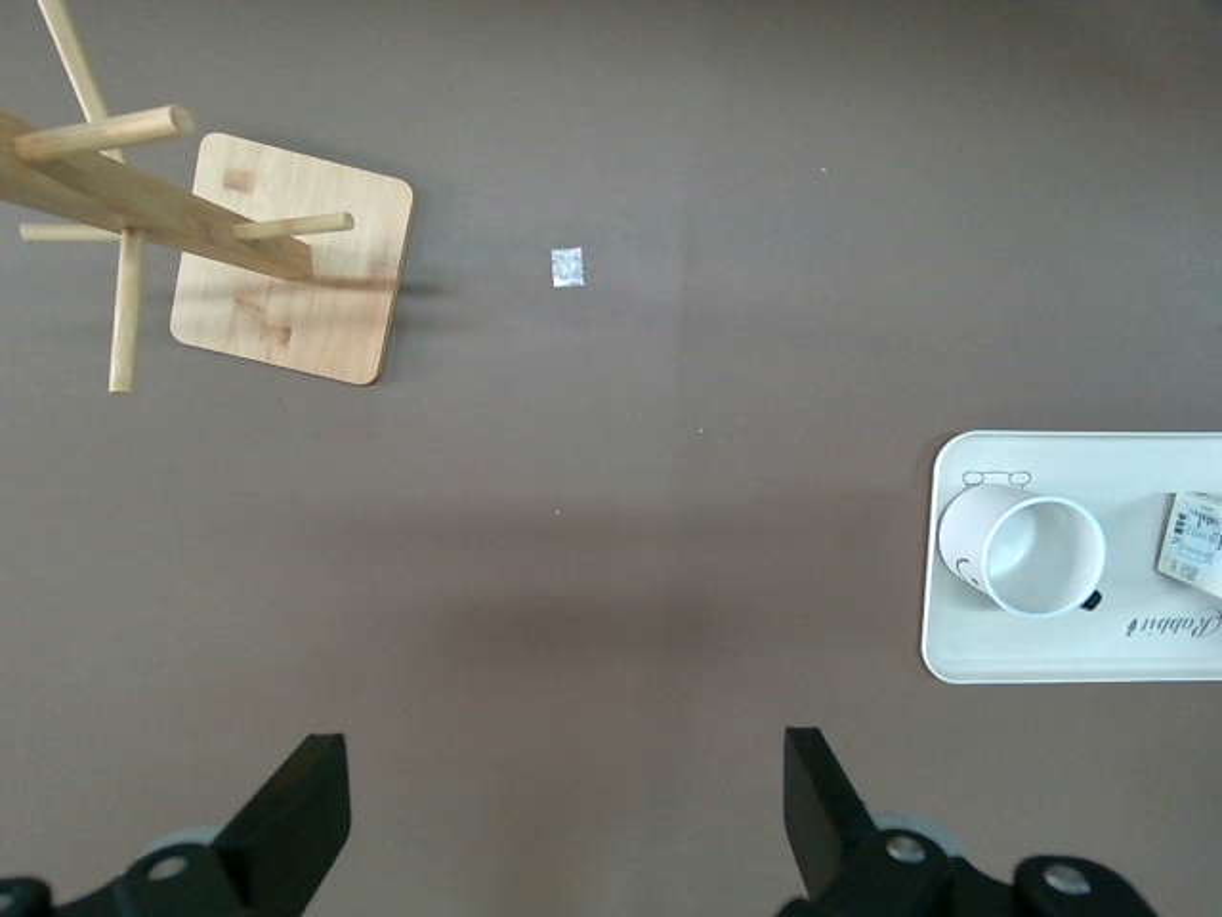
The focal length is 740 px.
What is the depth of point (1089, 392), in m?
0.615
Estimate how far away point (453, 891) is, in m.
0.646
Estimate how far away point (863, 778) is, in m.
0.650
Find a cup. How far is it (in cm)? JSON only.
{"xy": [1033, 553], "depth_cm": 62.0}
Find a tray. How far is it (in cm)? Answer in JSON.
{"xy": [1156, 629], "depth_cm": 64.5}
